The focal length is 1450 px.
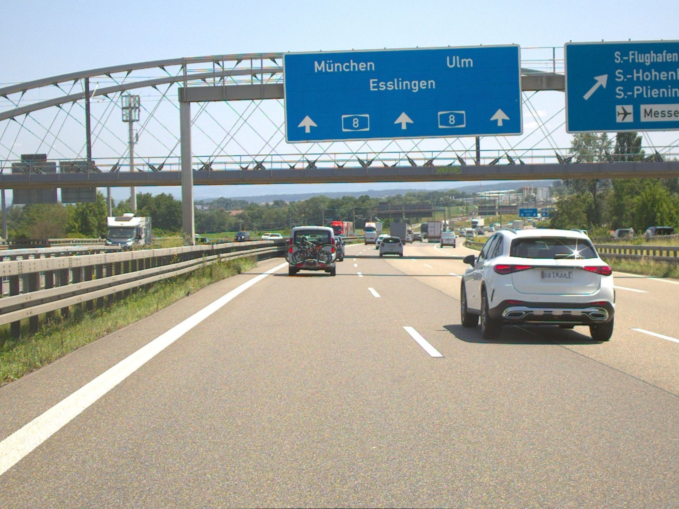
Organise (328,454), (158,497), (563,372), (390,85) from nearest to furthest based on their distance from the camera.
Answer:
(158,497)
(328,454)
(563,372)
(390,85)

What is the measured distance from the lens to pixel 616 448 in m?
10.9

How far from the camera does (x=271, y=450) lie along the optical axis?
10.5m

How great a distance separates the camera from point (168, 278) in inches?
1308

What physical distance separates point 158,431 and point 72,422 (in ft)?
3.00

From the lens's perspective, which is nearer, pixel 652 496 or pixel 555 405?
pixel 652 496

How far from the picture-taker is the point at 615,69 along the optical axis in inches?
2228

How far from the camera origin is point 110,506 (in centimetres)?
831

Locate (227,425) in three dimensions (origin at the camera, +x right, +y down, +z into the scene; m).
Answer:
(-0.91, 1.38, 11.83)

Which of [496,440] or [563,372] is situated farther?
[563,372]

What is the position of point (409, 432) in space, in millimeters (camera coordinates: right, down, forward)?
(553, 1402, 11525)

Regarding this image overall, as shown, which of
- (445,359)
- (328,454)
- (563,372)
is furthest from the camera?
(445,359)

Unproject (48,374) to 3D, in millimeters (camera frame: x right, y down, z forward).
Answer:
(-3282, 1345, 16389)

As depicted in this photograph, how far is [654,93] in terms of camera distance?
5663cm

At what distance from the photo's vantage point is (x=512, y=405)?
530 inches

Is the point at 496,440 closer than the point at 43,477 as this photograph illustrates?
No

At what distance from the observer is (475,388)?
14.9 m

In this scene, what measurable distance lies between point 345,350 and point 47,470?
10162 millimetres

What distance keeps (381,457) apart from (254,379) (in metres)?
5.51

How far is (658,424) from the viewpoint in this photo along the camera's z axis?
12268mm

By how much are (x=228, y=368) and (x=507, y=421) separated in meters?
5.24

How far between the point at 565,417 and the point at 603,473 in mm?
2910

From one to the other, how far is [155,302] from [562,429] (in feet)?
61.1
